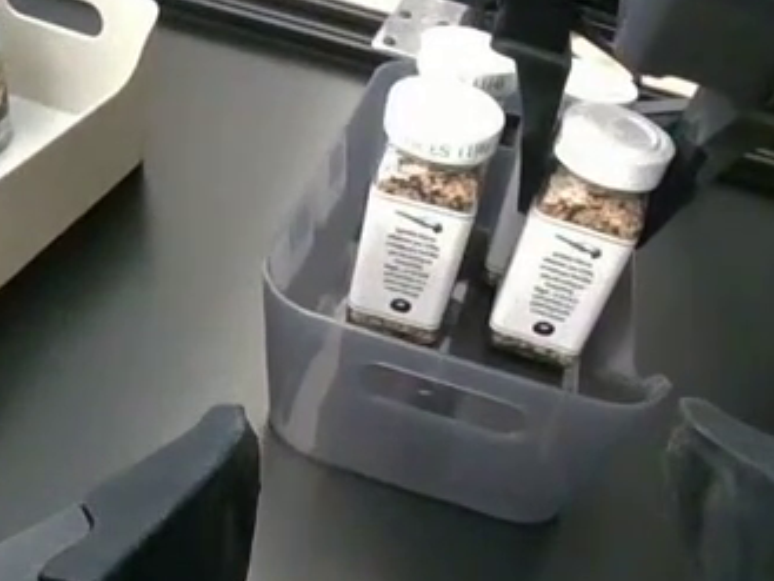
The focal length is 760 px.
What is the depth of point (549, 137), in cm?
28.9
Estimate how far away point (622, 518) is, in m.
0.306
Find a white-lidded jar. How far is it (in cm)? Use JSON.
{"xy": [443, 116], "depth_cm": 28.5}
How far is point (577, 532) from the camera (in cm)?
29.7
